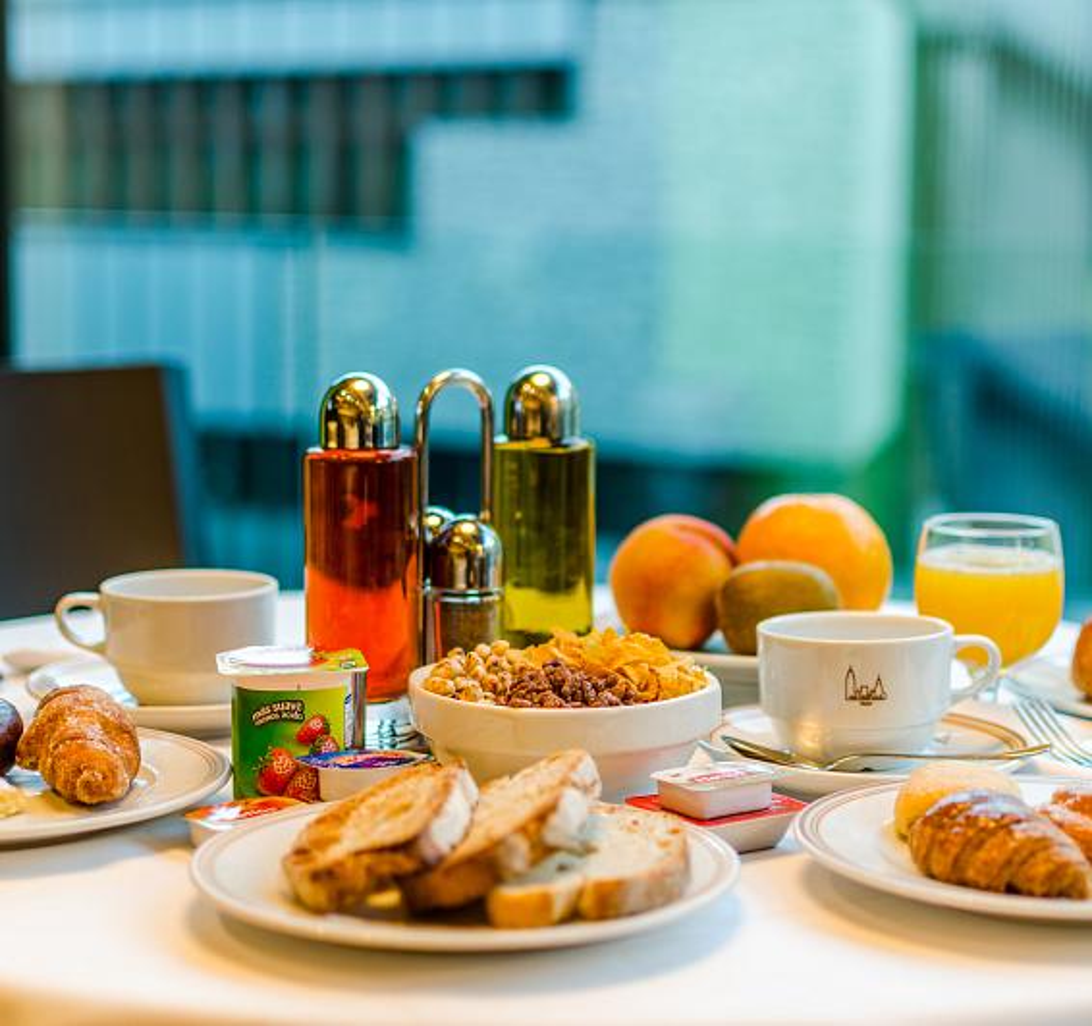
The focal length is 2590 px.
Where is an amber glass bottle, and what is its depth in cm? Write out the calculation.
Position in the image: (361, 533)
Edges: (354, 375), (373, 699)
Apparent span = √((373 - 354)² + (699 - 375)²) = 325 px
Real span ≈ 15.6 cm
Distance from the camera = focal length × real span / apparent span = 2590 × 15.6 / 325 = 124.3 cm
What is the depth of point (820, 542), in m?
1.403
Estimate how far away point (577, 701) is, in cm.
108.7
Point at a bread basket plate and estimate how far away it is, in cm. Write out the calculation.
Position in the image: (278, 911)
Edges: (197, 888), (730, 888)
Apparent span = 730 - 197 = 533 px
Real span ≈ 19.6 cm
Distance from the camera = focal length × real span / apparent span = 2590 × 19.6 / 533 = 95.2 cm
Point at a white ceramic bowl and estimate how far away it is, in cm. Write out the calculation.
Position in the image: (568, 728)
Edges: (417, 728), (707, 735)
Apparent span = √((707 - 417)² + (735 - 728)²) = 290 px
Real span ≈ 12.1 cm
Distance from the camera = focal length × real span / apparent span = 2590 × 12.1 / 290 = 108.1 cm
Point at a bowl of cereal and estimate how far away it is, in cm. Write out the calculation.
Position in the image: (568, 704)
Edges: (409, 701), (718, 708)
Apparent span = √((718 - 409)² + (708 - 701)²) = 309 px
Real span ≈ 13.0 cm
Distance from the camera = focal length × real span / apparent span = 2590 × 13.0 / 309 = 109.0 cm
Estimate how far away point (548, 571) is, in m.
1.313
